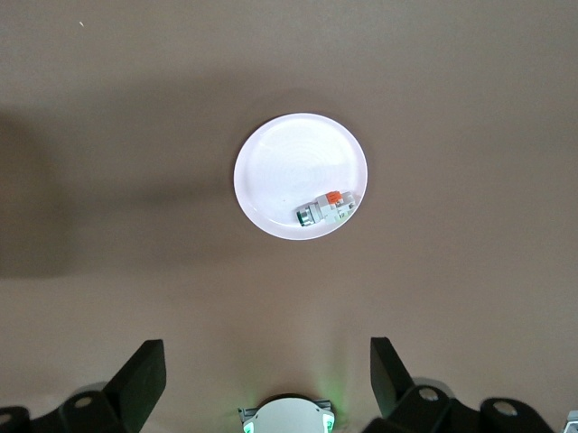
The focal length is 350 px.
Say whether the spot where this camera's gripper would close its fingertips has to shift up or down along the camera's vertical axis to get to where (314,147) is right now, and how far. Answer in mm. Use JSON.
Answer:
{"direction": "up", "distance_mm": 156}

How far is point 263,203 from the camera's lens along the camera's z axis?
0.51 metres

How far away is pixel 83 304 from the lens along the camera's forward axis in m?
0.57

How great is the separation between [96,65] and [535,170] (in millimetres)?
616

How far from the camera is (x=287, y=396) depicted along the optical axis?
69.4 cm

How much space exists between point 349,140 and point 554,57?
0.28 meters

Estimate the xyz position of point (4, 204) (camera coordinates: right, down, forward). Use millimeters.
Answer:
(-402, -19, 485)

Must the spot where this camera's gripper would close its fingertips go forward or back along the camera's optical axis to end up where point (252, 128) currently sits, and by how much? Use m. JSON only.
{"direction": "forward", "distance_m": 0.300}

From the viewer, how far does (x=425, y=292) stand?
23.68 inches

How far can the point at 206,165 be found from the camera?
482mm

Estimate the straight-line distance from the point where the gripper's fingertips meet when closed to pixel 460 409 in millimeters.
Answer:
86

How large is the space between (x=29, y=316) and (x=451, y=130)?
0.72 meters

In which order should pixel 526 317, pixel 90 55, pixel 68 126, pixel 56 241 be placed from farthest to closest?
1. pixel 526 317
2. pixel 56 241
3. pixel 68 126
4. pixel 90 55

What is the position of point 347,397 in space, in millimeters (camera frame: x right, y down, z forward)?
(114, 366, 708)

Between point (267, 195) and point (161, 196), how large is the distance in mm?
151

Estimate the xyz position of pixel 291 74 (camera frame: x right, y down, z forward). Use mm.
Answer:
(0, -180, 438)

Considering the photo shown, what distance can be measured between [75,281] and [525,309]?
0.78 m

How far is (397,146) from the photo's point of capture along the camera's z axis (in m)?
0.49

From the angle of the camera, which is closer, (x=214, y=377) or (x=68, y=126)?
(x=68, y=126)

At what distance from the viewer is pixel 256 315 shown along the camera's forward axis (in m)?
0.60

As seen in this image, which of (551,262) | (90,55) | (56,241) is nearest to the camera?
(90,55)

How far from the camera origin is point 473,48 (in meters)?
0.44

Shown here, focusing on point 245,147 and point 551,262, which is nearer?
point 245,147

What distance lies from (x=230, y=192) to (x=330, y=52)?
22.6cm

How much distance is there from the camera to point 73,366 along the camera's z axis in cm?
62.8

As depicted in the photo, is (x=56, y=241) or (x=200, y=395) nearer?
(x=56, y=241)

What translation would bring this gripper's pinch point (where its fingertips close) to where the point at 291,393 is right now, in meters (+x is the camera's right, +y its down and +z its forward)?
(0.011, 0.290, 0.527)
